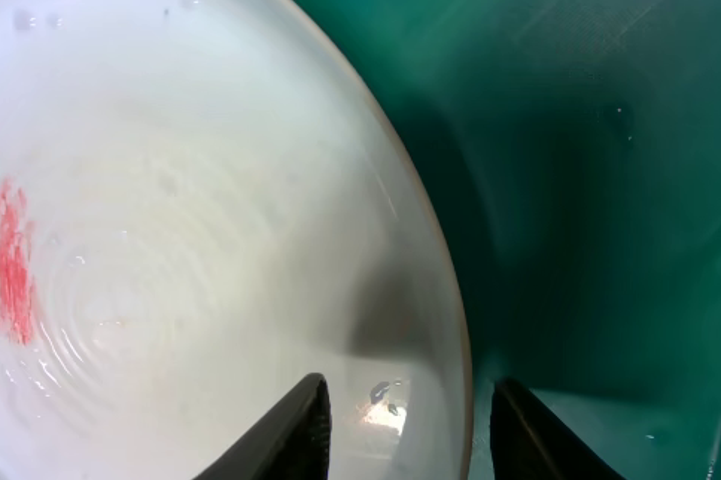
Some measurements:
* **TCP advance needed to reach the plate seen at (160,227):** 3 centimetres.
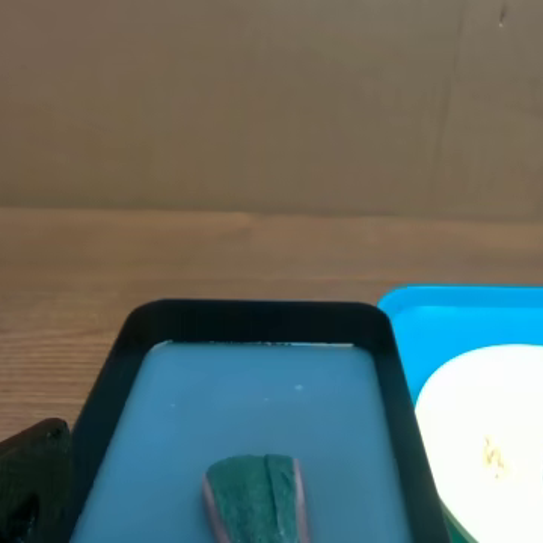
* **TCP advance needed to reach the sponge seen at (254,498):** 9 centimetres.
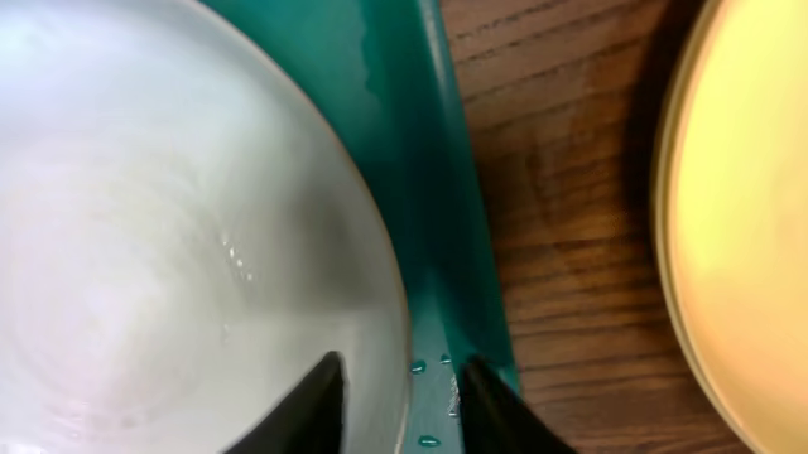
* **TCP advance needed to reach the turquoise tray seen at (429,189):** 3 centimetres.
